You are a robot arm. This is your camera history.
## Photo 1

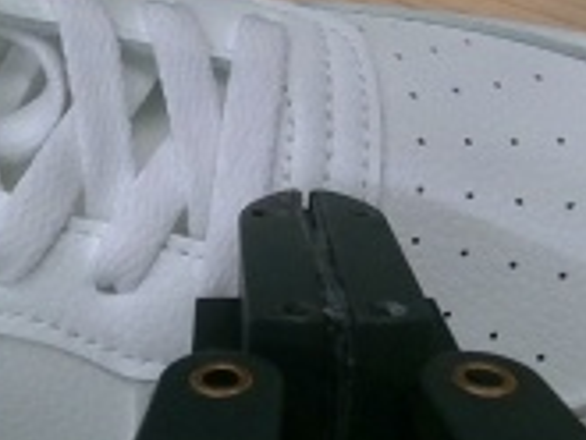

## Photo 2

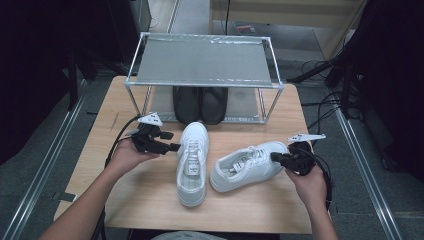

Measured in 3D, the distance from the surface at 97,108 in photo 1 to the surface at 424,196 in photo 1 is 6 cm.
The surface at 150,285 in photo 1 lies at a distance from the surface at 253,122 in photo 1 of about 3 cm.
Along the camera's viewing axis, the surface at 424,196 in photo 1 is 13 cm out.
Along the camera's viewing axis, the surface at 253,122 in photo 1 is 12 cm out.
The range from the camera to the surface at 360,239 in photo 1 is 10 cm.
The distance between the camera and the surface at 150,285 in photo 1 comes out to 11 cm.
